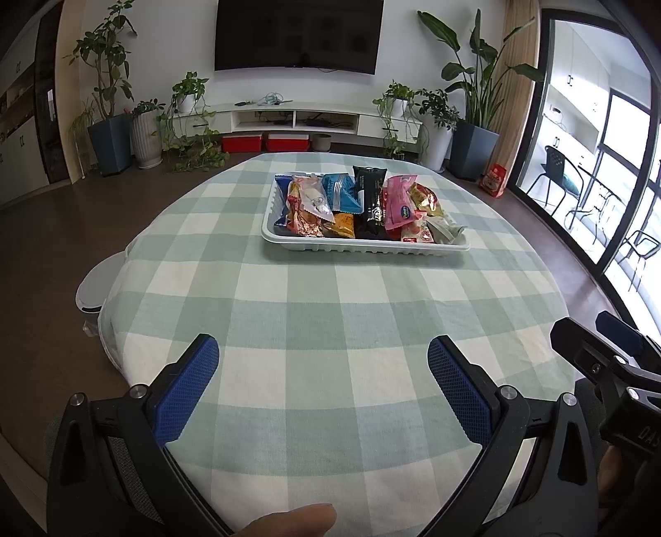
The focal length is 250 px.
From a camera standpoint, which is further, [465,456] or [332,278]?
[332,278]

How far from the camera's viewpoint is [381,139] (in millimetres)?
1906

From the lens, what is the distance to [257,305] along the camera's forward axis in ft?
0.796

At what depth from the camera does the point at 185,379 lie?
0.077 m

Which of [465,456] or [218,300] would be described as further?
[218,300]

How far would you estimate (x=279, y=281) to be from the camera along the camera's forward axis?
0.881 ft

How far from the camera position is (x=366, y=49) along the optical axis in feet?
5.029

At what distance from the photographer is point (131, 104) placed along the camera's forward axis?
1453 mm

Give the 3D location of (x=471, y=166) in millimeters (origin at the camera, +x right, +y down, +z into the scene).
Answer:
(1364, -901, 1925)

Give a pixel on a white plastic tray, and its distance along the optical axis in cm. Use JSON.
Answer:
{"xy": [364, 246], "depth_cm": 30.3}

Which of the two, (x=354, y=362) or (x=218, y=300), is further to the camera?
(x=218, y=300)

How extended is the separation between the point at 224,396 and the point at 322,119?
2204 mm

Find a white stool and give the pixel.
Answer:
[93,289]

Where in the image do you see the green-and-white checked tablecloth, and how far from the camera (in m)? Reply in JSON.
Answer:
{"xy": [313, 322], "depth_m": 0.233}

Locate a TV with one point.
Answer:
(298, 35)

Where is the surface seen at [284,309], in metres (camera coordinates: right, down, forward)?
(-0.037, 0.043, 0.242)

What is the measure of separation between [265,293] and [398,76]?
2343 millimetres

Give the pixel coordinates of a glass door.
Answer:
[598, 165]

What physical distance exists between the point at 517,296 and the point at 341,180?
300mm

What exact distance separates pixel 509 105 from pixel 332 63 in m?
1.751

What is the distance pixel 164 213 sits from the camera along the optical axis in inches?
13.76

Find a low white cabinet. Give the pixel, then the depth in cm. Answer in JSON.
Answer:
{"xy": [288, 117], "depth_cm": 186.5}

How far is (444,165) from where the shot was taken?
2.138 metres
